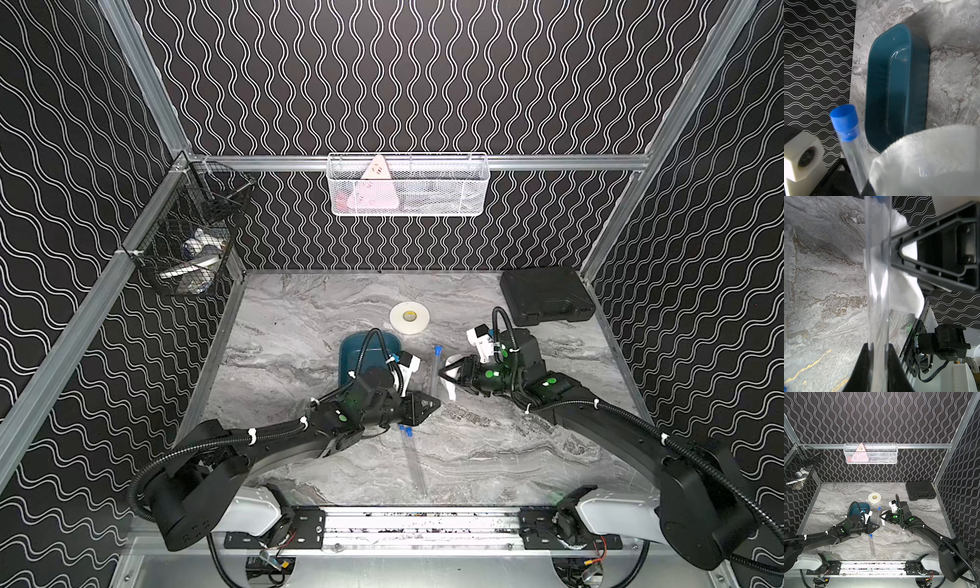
Would moving the gripper 20 centimetres in its pointing direction leave it still before the teal tray near (893,81)? True or false?
=> true
aim check on the teal tray near (893,81), tolerance 2 centimetres
True or false?
=> false
